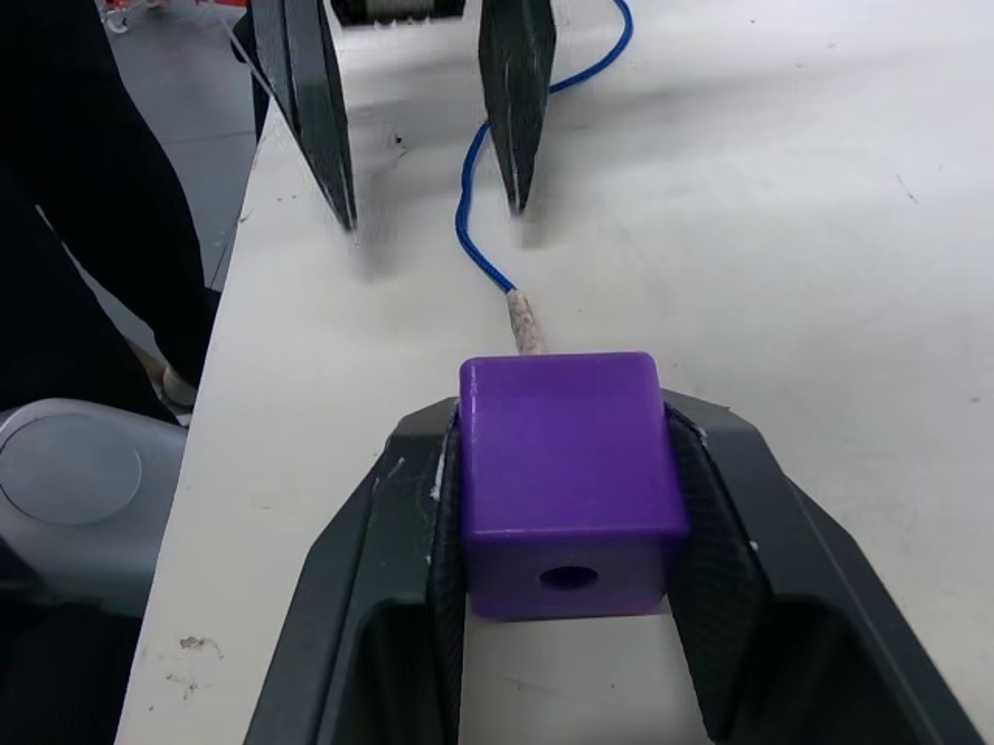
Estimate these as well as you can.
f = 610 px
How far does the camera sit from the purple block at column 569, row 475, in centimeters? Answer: 7.6 cm
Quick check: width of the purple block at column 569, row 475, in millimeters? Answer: 26 mm
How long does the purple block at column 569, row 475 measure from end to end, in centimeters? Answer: 3.8 cm
